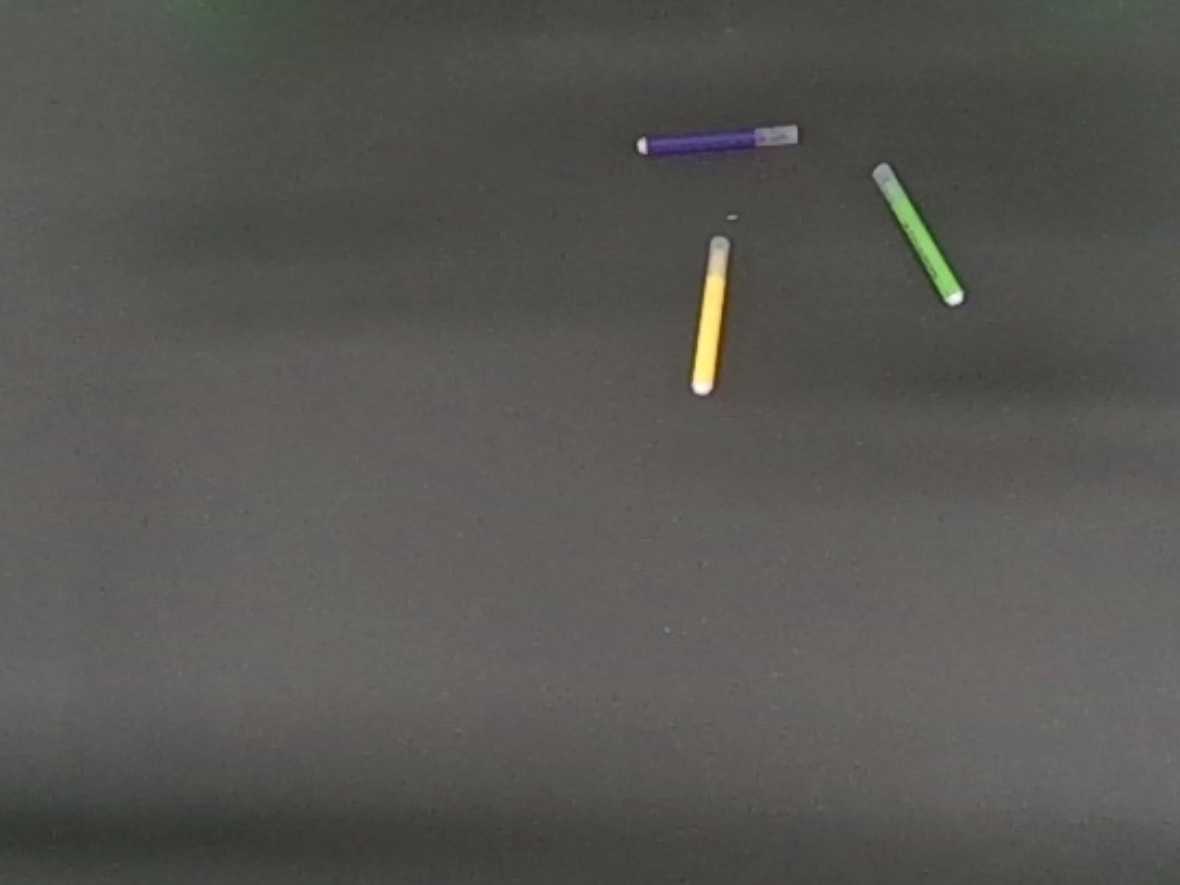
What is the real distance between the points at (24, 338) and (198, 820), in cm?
41.3
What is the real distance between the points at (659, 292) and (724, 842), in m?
0.419
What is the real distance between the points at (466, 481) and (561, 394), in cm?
10.1
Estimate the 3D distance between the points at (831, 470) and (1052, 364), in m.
0.193
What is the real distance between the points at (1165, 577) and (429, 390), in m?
0.570
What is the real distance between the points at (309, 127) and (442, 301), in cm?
20.0
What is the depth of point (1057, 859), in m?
0.971
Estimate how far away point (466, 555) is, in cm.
106.9
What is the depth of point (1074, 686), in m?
1.013
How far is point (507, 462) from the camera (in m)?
1.091
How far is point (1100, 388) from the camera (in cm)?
108.8
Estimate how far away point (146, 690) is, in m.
1.036
